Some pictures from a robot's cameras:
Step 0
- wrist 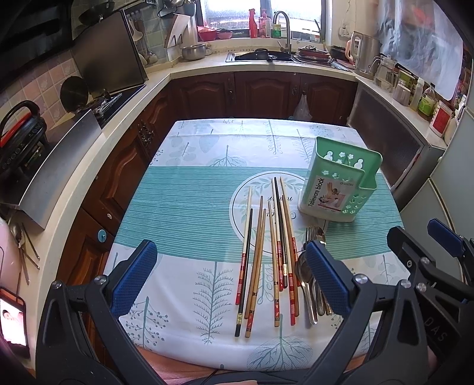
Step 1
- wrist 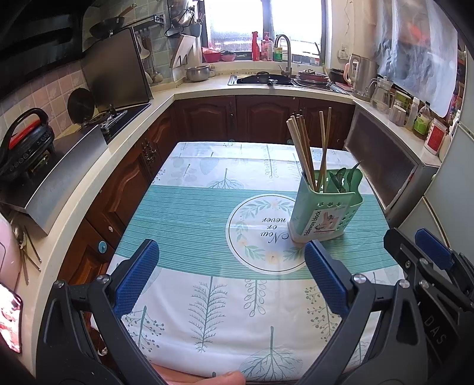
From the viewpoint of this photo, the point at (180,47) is 82.7 centimeters away.
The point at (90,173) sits 39.1 centimeters from the camera.
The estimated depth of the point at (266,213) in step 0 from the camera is 38.6 centimeters.
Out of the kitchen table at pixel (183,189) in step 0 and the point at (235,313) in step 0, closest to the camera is the point at (235,313) in step 0.
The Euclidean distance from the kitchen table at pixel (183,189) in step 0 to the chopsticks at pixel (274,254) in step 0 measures 26.4 centimeters.
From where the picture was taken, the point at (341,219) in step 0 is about 34.8 centimeters away.
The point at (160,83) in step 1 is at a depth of 98.5 centimeters.
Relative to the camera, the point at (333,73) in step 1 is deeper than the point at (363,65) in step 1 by 36.1 centimeters.
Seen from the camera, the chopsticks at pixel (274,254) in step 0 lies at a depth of 32.5 centimeters.
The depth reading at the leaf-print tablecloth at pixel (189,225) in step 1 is 39.0 centimeters.
